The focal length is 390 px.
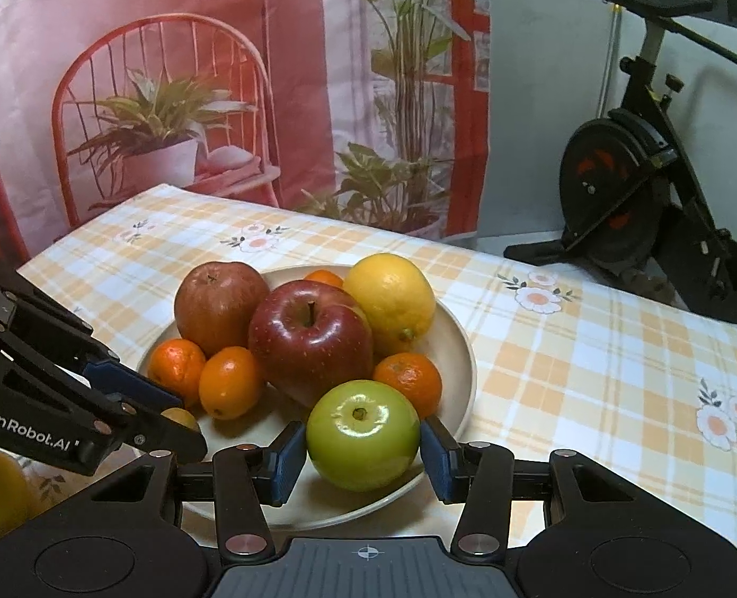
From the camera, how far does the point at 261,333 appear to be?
0.185 meters

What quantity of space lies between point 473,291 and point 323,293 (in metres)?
0.153

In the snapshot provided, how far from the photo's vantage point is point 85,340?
0.503 feet

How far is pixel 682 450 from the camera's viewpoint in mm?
166

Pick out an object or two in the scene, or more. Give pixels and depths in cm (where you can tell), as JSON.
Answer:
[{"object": "green apple", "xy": [363, 435], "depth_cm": 12.6}, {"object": "beige plate", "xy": [456, 337], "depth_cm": 22.2}, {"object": "small fruit", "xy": [180, 417]}]

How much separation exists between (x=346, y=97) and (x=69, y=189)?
0.555 m

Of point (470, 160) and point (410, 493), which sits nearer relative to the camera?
point (410, 493)

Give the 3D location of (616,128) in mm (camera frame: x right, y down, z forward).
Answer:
(706, -507, 892)

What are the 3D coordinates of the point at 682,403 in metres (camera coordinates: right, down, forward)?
(0.210, 0.063, 0.194)

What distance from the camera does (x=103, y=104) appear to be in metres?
0.507

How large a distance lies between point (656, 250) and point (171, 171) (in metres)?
1.213

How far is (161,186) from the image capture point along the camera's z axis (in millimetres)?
598

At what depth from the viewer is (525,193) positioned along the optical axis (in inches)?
52.61

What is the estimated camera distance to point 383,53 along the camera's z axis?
677 millimetres

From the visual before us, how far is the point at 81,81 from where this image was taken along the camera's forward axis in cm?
46.1

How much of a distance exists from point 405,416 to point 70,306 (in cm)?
36.7

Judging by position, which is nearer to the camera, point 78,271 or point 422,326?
point 422,326

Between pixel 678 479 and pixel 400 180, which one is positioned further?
pixel 400 180
